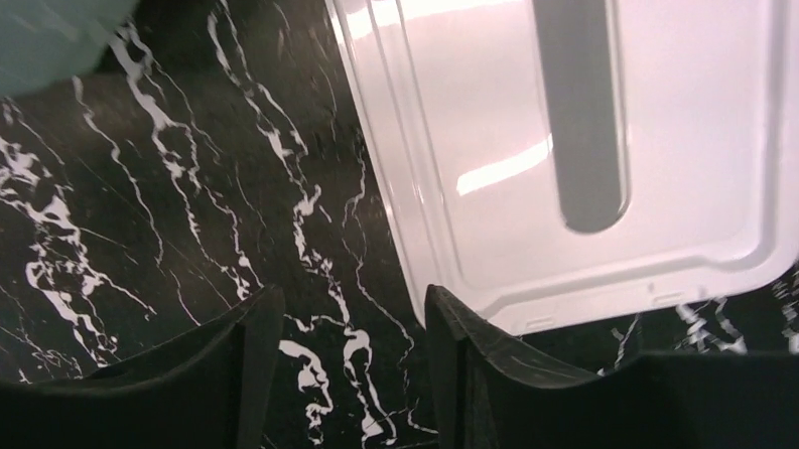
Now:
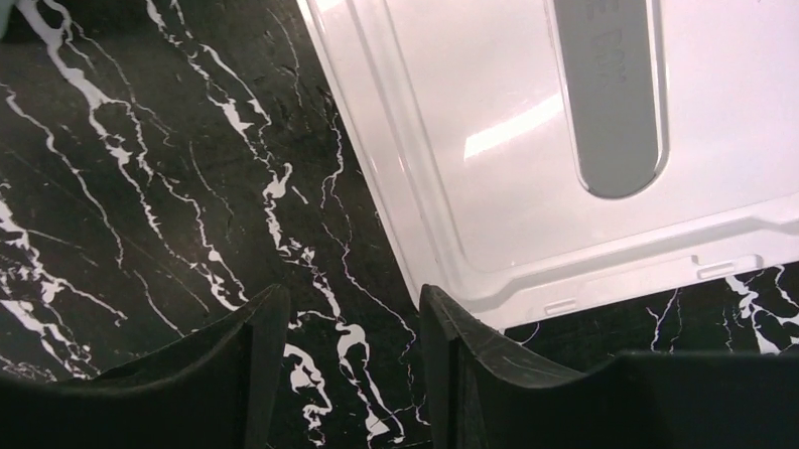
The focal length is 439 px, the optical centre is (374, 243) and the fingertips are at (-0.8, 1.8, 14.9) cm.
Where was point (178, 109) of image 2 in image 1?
[231, 134]
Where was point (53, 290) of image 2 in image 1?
[93, 283]
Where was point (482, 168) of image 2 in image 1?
[480, 199]
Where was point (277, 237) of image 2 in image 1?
[301, 248]
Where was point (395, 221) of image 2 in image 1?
[405, 240]
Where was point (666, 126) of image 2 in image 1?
[628, 177]
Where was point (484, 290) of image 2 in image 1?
[475, 304]
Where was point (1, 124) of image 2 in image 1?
[76, 136]
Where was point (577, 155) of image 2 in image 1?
[558, 194]
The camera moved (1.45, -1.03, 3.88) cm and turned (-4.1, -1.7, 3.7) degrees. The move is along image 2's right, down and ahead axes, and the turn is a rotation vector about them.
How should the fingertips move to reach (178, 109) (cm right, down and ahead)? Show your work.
Match in image 1: (231, 134)
Lens distortion: small
Corrected for the turn = (231, 134) rotated by (4.1, 1.7, -3.7) degrees = (235, 110)
Shift in x = 235 − 178 = 57 px
Pixels from centre = 235 − 374 = -139 px
Depth = (focal length × move right − pixels from centre × move ahead) / shift = (439 × 1.45 − (-139) × 3.88) / 57 = (636.55 − (-539.32)) / 57 = 1175.87 / 57 = 20.6 cm
Right of the camera = (x − centre x) × depth / focal length = (178 − 374) × 20.6 / 439 = -9.2 cm
Down from the camera = (y − centre y) × depth / focal length = (109 − 243) × 20.6 / 439 = -6.3 cm
Offset = (right, down, depth) − fingertips = (-9.2, -6.3, 20.6) − (-0.8, 1.8, 14.9) = (-8.4, -8.1, 5.7) cm
Would the fingertips close on that exact spot? no
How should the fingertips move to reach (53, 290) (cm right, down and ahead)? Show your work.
Match in image 1: (93, 283)
Lens distortion: small
Corrected for the turn = (93, 283) rotated by (4.1, 1.7, -3.7) degrees = (115, 268)
Shift in x = 115 − 53 = 62 px
Pixels from centre = 115 − 374 = -259 px
Depth = (focal length × move right − pixels from centre × move ahead) / shift = (439 × 1.45 − (-259) × 3.88) / 62 = (636.55 − (-1004.92)) / 62 = 1641.47 / 62 = 26.5 cm
Right of the camera ≈ -19.7 cm
Down from the camera ≈ 2.9 cm
Offset = (right, down, depth) − fingertips = (-19.7, 2.9, 26.5) − (-0.8, 1.8, 14.9) = (-18.9, 1.1, 11.6) cm
Would the fingertips close on that exact spot? no
